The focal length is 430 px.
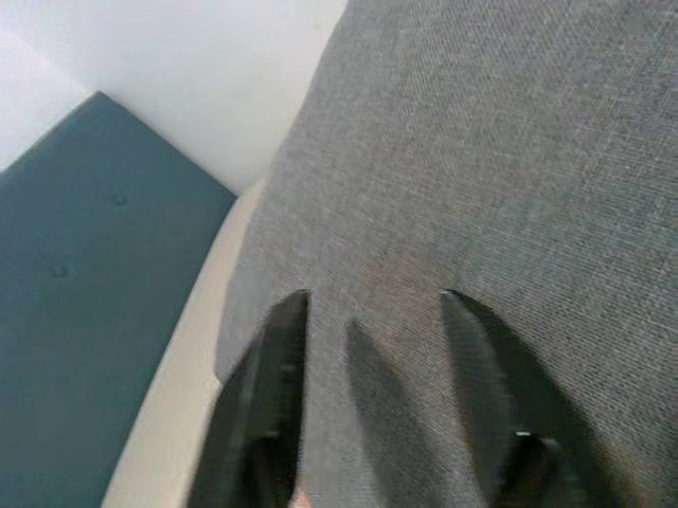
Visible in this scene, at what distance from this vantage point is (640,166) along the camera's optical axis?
87mm

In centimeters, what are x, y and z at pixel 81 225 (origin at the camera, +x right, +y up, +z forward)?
(-54.7, 5.3, 89.8)

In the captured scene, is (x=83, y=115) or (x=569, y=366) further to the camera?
(x=83, y=115)

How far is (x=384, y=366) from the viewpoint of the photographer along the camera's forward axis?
12.1 cm

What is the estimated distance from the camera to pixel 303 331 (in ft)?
0.300

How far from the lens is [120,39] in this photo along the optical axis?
0.875m

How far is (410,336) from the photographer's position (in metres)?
0.117

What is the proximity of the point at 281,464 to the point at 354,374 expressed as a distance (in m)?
0.059

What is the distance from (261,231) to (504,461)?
0.510ft

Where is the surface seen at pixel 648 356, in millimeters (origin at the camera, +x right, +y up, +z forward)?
(59, -20, 82)

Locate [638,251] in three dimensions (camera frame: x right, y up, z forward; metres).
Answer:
(0.058, 0.000, 0.083)

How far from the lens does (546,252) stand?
0.319 feet

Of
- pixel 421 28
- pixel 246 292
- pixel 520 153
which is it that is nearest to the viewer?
pixel 520 153

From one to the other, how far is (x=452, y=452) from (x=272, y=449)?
0.176 feet

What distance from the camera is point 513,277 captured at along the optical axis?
3.97 inches

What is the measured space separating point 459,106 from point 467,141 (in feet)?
0.036

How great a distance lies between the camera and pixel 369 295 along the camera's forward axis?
0.426 feet

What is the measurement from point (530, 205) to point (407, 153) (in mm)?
43

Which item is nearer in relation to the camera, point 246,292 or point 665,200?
point 665,200

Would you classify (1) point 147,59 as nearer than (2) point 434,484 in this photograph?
No

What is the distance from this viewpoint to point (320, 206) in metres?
0.162

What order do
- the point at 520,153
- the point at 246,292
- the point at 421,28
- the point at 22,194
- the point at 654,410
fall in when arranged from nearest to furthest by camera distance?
the point at 654,410, the point at 520,153, the point at 421,28, the point at 246,292, the point at 22,194

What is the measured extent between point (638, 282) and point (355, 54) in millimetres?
139
